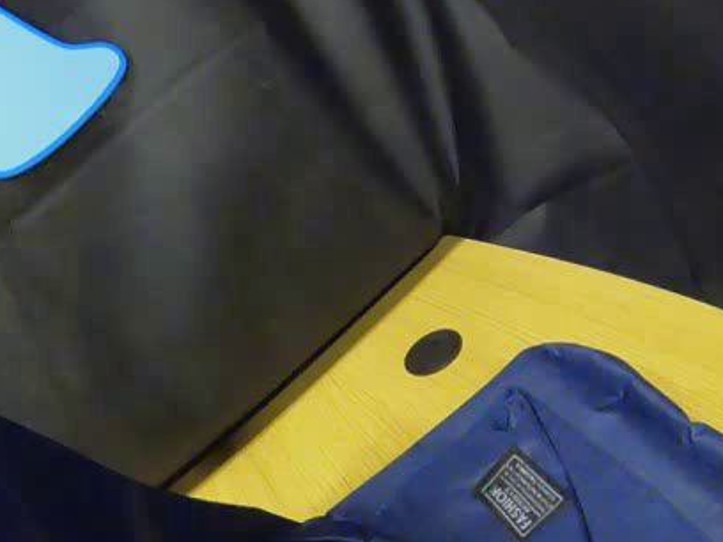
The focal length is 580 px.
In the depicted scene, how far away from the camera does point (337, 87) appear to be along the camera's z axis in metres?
0.57

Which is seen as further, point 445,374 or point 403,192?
point 403,192

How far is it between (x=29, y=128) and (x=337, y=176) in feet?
0.97

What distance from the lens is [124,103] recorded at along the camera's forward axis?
457 millimetres

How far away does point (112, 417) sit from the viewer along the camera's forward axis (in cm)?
46.0

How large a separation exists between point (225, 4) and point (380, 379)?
0.44 metres

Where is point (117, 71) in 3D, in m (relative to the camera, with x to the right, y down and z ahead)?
(-0.189, -0.213, 0.453)

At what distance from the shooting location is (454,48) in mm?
596

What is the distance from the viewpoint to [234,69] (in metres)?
0.51

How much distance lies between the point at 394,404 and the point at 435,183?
295 mm

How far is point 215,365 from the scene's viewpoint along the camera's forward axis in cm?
51.8

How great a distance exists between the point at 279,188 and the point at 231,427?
10.99 inches

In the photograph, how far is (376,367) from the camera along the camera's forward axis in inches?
22.09

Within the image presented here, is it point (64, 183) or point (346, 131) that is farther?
point (346, 131)

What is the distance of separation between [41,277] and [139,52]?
0.26m

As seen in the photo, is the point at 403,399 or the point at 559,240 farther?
the point at 559,240

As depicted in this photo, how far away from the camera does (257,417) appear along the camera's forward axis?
0.57m

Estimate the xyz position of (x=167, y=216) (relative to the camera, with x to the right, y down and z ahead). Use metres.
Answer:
(-0.164, -0.056, 0.477)

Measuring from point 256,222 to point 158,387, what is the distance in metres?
0.20

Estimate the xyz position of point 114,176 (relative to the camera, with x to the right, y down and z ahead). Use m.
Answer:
(-0.201, -0.099, 0.452)

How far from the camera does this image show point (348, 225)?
1.942ft
